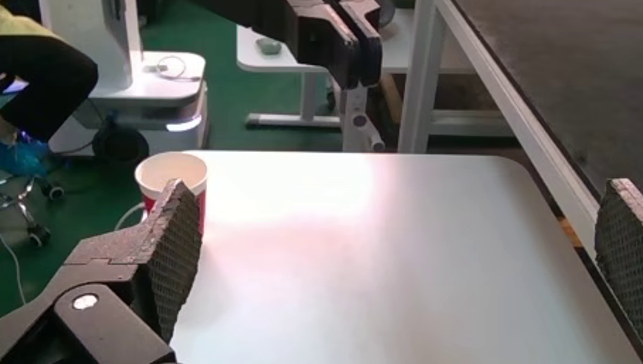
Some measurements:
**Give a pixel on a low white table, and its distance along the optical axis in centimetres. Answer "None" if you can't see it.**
column 390, row 282, 76.6 centimetres

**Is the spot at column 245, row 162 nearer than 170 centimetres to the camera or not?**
yep

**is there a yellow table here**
nope

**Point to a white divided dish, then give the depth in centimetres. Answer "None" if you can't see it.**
None

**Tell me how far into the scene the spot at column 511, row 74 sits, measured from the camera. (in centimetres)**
~74.7 centimetres

